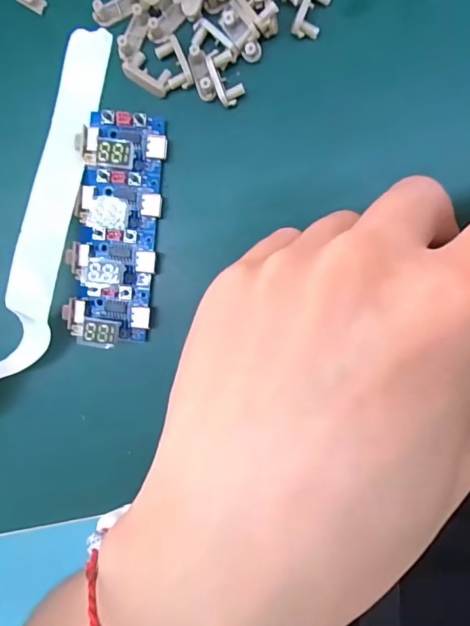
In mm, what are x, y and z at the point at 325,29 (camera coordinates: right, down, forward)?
(34, -106, 167)

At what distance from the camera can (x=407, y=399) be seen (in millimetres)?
88

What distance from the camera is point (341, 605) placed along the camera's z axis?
0.097 meters

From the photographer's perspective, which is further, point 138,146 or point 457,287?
point 138,146

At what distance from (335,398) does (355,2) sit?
15.4 centimetres

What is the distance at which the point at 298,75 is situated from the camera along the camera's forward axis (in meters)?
0.171

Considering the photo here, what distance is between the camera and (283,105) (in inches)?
6.80

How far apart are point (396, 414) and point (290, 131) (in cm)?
12.7

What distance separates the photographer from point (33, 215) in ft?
0.523

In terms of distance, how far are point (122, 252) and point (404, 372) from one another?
0.120m

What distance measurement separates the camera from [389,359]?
0.089 metres

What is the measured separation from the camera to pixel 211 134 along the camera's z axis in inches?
6.83

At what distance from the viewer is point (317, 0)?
163mm

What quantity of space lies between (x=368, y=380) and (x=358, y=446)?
0.044ft

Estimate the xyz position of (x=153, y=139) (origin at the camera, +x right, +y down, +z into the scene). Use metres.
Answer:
(-0.031, -0.066, 0.168)

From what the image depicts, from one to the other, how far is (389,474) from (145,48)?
0.168 meters

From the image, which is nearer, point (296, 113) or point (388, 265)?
point (388, 265)

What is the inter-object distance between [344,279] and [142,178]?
0.347ft

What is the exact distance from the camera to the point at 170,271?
0.585 ft

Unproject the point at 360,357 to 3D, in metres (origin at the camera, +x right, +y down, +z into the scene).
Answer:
(0.026, 0.009, 0.091)
